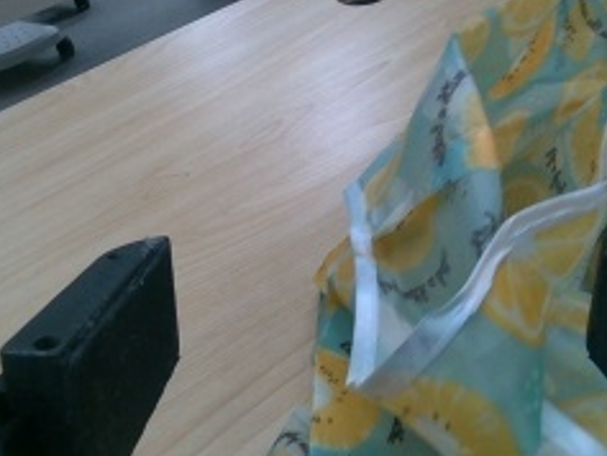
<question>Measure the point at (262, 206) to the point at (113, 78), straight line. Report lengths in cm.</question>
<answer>21.6 cm</answer>
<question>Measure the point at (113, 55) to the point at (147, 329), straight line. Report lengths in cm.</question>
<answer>177.9 cm</answer>
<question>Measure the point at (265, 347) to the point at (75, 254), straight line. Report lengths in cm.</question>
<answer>13.7 cm</answer>
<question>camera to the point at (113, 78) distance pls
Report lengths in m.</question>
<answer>0.459 m</answer>
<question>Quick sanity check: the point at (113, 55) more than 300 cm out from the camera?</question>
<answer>no</answer>
